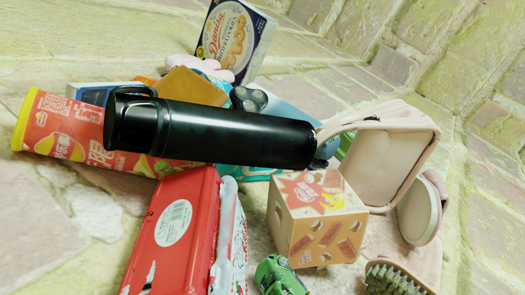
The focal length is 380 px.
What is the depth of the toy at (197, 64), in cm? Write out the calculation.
Edges: (164, 59), (233, 73)
Actual size across the view ≈ 14.7 cm
Size in pixels = sqrt((233 - 164)^2 + (73 - 59)^2) = 70 px
Depth = focal length * actual size / size in pixels = 380 * 14.7 / 70 = 79.8 cm
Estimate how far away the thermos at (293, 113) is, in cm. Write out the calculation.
Edges: (246, 85), (335, 152)
Actual size across the view ≈ 22.2 cm
Size in pixels = sqrt((335 - 246)^2 + (152 - 85)^2) = 111 px
Depth = focal length * actual size / size in pixels = 380 * 22.2 / 111 = 76.0 cm
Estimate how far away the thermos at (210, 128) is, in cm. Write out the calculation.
Edges: (104, 115), (317, 147)
Actual size across the view ≈ 25.1 cm
Size in pixels = sqrt((317 - 104)^2 + (147 - 115)^2) = 215 px
Depth = focal length * actual size / size in pixels = 380 * 25.1 / 215 = 44.4 cm
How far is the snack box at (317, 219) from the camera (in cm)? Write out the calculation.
Edges: (266, 218), (368, 218)
Actual size across the view ≈ 12.6 cm
Size in pixels = 368 - 266 = 102 px
Depth = focal length * actual size / size in pixels = 380 * 12.6 / 102 = 46.9 cm
